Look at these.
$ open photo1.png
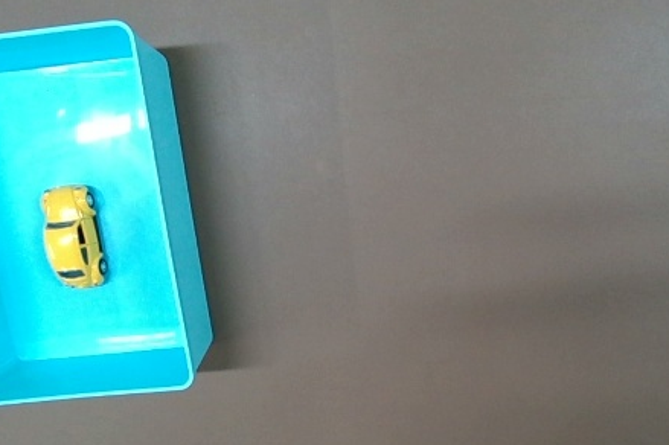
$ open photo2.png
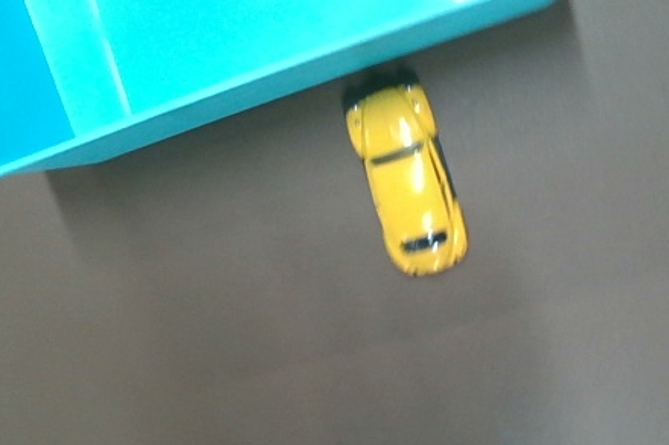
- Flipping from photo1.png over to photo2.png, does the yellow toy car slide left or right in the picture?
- Right
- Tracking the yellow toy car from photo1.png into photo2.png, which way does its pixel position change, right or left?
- Right
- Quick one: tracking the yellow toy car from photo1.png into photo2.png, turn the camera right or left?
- Right
